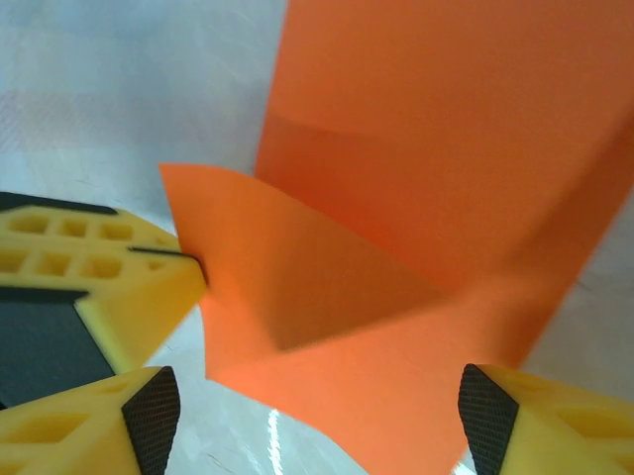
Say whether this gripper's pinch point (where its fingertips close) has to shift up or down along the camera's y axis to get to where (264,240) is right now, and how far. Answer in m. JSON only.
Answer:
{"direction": "up", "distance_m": 0.034}

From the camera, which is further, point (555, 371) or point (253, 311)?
point (253, 311)

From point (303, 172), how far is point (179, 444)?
0.22m

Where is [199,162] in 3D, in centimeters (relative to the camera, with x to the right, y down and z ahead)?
(-4.8, -3.2, 16.4)

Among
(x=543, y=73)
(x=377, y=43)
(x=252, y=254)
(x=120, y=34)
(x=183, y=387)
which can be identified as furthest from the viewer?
(x=183, y=387)

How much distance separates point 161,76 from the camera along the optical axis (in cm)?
16.7

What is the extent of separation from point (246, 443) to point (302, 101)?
166 mm

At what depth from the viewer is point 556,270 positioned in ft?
0.28

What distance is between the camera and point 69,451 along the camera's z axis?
58 mm

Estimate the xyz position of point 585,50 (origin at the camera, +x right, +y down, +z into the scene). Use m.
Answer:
(0.052, -0.035, 0.073)

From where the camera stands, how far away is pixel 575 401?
0.231 ft

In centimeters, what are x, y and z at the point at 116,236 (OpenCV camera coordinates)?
(-6.8, -0.1, 13.4)

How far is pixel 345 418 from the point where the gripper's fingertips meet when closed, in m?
0.06

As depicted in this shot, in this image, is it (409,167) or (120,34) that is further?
(120,34)

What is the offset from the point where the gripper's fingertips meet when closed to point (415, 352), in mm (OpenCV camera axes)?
(29, -2, 21)

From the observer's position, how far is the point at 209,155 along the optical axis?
0.518 ft

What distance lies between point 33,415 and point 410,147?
0.10m

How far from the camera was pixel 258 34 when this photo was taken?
0.412ft

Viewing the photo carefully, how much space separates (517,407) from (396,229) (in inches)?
2.10

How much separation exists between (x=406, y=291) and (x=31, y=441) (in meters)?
0.09

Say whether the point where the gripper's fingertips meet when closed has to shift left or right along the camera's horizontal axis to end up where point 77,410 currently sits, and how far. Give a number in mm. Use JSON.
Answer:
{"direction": "left", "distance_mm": 44}

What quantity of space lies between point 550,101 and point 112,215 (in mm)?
133

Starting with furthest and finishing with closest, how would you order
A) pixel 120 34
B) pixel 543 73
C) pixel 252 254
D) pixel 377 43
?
pixel 120 34
pixel 252 254
pixel 377 43
pixel 543 73

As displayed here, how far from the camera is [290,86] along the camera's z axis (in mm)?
122

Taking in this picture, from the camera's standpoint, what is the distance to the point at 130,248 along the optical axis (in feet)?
0.41

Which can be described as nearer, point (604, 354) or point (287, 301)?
point (604, 354)

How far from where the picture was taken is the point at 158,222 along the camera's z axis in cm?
20.0
